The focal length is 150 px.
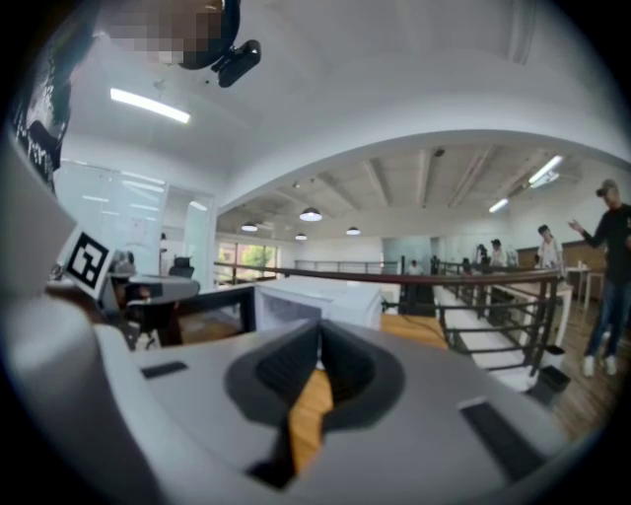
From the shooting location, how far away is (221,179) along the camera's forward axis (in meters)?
2.707

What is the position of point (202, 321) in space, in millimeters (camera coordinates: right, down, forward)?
(-347, 216, 352)

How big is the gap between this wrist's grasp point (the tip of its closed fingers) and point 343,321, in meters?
0.245

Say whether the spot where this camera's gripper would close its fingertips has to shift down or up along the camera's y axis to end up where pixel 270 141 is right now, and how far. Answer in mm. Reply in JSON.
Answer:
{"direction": "up", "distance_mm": 1735}

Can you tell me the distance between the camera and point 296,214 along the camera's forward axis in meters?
5.981

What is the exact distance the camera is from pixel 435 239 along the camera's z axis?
415.0 cm

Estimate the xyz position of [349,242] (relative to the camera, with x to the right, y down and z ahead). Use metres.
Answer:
(1.177, -0.270, 5.520)

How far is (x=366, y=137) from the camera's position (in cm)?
114.3

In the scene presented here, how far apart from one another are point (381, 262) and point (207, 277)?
5.014 metres

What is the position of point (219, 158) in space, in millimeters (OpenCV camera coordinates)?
(-2181, -2006, 2603)

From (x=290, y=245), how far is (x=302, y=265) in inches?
37.31

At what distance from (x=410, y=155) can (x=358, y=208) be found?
2.839 m

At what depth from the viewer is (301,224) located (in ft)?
19.837

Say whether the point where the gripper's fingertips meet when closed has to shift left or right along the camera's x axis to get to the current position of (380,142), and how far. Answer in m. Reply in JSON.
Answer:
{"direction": "right", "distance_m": 0.550}

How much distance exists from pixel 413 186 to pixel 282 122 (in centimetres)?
398.4

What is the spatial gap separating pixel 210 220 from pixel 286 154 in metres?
2.098

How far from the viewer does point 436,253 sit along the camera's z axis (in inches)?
161.61

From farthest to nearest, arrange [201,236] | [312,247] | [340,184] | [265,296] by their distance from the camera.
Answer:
[312,247] → [340,184] → [201,236] → [265,296]

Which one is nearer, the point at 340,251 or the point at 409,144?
the point at 409,144

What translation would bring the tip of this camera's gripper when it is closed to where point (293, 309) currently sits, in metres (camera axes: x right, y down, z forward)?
(-0.122, 0.255, 0.617)

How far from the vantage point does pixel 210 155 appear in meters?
2.428

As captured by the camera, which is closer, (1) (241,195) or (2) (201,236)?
(1) (241,195)

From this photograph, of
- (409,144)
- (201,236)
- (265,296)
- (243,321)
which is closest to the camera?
(243,321)

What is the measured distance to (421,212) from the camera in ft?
14.519

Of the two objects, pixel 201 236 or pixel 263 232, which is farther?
pixel 263 232

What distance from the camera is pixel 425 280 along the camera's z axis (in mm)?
900

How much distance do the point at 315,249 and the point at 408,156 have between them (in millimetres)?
4238
